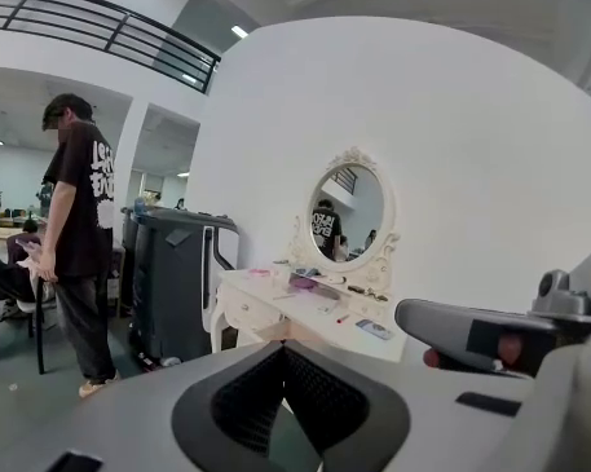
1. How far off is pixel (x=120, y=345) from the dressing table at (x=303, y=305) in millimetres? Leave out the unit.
1437
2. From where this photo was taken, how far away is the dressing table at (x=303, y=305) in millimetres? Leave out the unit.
833
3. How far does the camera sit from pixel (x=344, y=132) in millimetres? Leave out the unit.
1124
